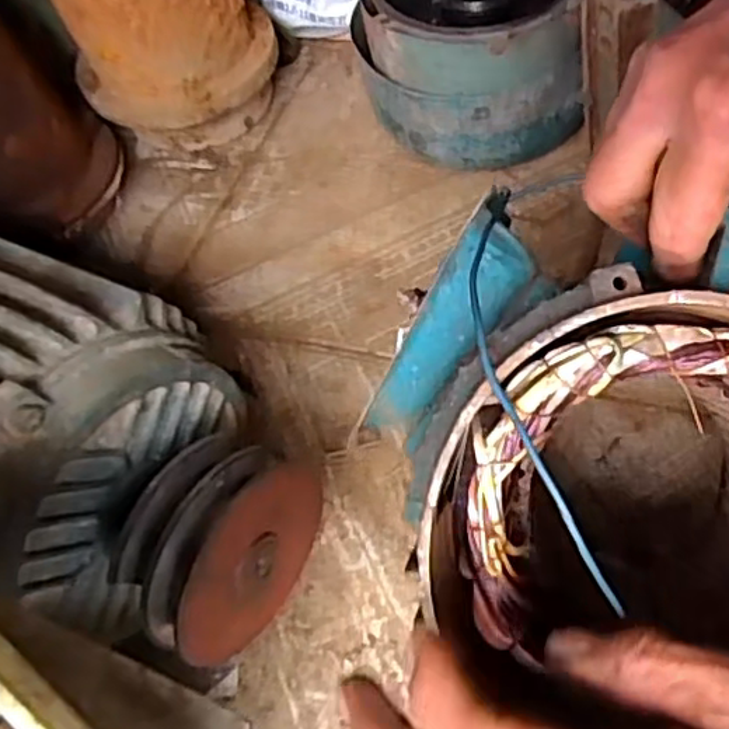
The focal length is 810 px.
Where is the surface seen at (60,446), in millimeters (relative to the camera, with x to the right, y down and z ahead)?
(-120, 31, 386)

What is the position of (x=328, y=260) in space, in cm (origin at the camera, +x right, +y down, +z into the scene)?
(-2.2, -8.2, 63.7)

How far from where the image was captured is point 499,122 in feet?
1.900

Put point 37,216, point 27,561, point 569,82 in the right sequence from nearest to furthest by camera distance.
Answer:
point 27,561 < point 569,82 < point 37,216

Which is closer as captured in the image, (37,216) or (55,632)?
(55,632)

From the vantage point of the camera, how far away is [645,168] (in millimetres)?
262

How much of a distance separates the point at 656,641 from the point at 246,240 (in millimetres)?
503

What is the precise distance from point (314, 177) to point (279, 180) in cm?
2.8

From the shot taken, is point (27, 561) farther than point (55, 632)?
Yes

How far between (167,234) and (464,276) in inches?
16.57

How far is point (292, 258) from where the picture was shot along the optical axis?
2.107ft

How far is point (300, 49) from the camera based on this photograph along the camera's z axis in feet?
2.531

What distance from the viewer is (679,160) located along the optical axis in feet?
0.784

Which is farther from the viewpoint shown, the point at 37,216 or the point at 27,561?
the point at 37,216

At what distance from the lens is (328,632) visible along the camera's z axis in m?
0.490

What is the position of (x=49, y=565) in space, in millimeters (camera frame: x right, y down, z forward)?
(-130, 85, 410)

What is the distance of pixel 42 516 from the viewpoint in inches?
15.51

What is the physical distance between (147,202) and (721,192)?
552 millimetres

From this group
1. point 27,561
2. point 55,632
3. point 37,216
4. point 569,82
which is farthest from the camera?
point 37,216

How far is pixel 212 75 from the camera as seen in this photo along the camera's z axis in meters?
0.668

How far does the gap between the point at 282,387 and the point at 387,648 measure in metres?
0.192

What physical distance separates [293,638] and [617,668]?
29.2 cm

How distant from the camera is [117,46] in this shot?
0.645 metres
